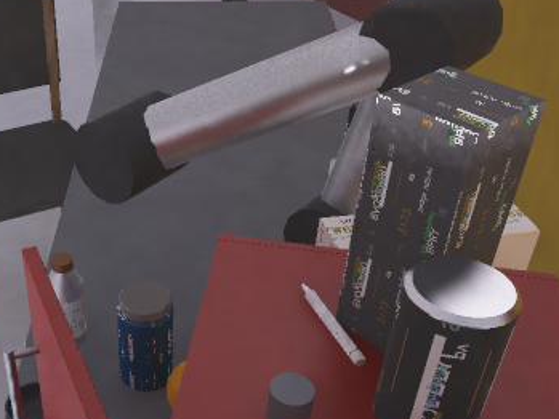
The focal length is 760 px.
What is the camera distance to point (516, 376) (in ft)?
1.988

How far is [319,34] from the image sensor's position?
2.073 metres

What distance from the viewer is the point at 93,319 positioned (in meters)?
1.079

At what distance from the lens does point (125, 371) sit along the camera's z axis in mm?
957

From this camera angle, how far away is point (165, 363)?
0.958 metres

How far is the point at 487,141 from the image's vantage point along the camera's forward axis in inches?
19.89

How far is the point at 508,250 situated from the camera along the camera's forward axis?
81.6 cm

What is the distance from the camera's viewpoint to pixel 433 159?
518 mm

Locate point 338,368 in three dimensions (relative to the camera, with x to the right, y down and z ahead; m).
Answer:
(0.043, 0.121, 0.591)

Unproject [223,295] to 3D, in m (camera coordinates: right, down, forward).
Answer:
(-0.048, 0.073, 0.649)

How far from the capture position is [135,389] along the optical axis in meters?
0.965
